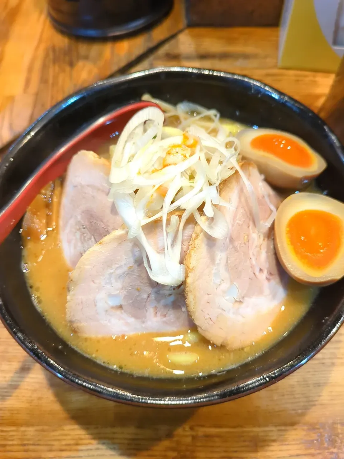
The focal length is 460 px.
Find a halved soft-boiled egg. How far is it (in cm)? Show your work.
Location: (281, 156)
Endpoints: (237, 134), (318, 175)
Size in the image = √((318 - 237)² + (175 - 134)²) = 91 px
Real size ≈ 5.2 cm
Depth = focal length × real size / size in the image = 460 × 5.2 / 91 = 26.3 cm
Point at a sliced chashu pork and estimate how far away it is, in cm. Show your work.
Location: (237, 269)
Endpoints: (227, 346), (249, 163)
Size in the image = √((249 - 227)² + (346 - 163)²) = 184 px
Real size ≈ 9.4 cm
Depth = focal length × real size / size in the image = 460 × 9.4 / 184 = 23.5 cm
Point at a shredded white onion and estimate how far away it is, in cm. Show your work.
Location: (173, 179)
Endpoints: (162, 283), (183, 102)
Size in the image = √((183 - 162)² + (283 - 102)²) = 182 px
Real size ≈ 9.1 cm
Depth = focal length × real size / size in the image = 460 × 9.1 / 182 = 23.0 cm
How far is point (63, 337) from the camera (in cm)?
24.2
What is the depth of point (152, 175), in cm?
23.2
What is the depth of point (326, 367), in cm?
24.1
